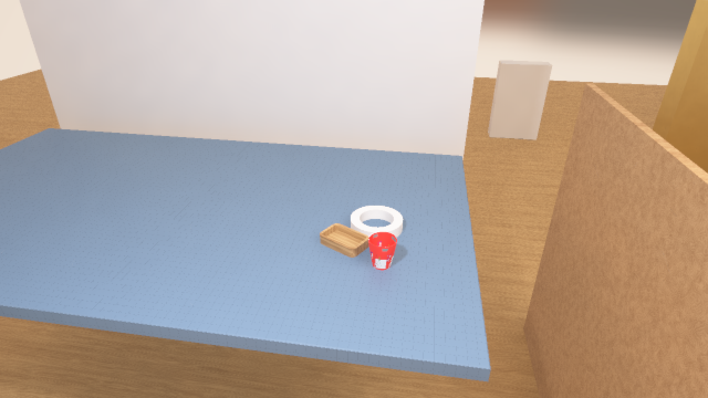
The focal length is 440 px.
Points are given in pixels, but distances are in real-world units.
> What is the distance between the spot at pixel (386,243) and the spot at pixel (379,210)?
Around 152 mm.
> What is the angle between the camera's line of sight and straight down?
Around 62°.
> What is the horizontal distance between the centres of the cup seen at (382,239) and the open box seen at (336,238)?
Around 102 mm.
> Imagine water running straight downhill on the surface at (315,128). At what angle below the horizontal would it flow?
Around 90°.
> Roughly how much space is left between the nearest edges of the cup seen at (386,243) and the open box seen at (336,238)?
Around 32 mm.
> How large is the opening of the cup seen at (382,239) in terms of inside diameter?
Around 51 mm.
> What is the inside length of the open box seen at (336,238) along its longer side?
Around 82 mm.
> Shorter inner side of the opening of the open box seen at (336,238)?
Around 49 mm.
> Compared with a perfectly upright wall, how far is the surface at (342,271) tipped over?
Around 90°.
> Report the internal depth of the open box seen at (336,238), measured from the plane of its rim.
Around 15 mm.
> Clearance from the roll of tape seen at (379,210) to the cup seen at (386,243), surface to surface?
Around 55 mm.
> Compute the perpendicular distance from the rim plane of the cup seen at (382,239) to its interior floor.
Around 55 mm.
